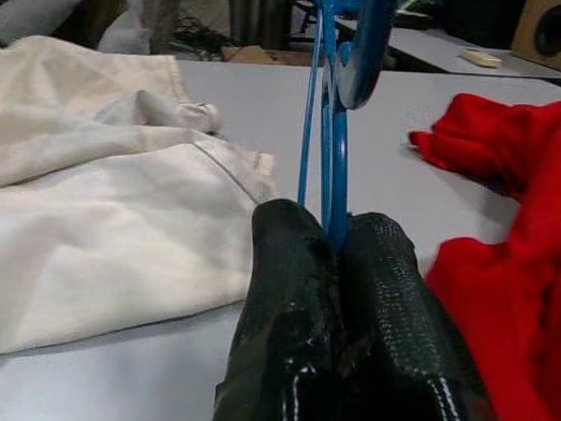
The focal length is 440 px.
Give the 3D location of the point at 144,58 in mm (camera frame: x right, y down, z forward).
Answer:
(-179, -200, 569)

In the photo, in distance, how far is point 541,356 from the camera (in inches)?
7.83

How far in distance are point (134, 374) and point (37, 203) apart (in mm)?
120

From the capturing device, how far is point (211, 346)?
220mm

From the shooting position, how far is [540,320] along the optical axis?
219mm

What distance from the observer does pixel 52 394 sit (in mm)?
192

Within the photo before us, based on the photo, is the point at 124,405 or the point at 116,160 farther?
the point at 116,160

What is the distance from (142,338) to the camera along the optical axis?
0.221 meters

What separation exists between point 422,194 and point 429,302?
1.079 feet

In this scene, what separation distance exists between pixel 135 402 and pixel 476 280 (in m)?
0.181

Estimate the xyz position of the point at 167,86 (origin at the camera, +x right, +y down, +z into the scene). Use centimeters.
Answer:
(-13.7, -15.2, 53.1)

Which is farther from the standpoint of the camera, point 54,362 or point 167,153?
point 167,153

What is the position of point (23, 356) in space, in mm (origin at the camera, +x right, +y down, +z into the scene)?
(-118, 66, 207)

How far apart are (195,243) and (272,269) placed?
0.194 m

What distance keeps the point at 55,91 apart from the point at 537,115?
1.416 feet

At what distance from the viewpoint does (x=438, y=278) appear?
245 mm

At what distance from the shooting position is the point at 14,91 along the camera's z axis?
40.6 centimetres

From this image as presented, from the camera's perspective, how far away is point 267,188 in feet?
0.872

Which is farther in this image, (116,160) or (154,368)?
(116,160)

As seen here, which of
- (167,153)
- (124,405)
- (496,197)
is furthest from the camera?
(496,197)

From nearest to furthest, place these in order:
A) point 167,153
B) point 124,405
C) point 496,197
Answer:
point 124,405 < point 167,153 < point 496,197

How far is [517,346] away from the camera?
0.672ft

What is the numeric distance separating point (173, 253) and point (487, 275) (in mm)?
178
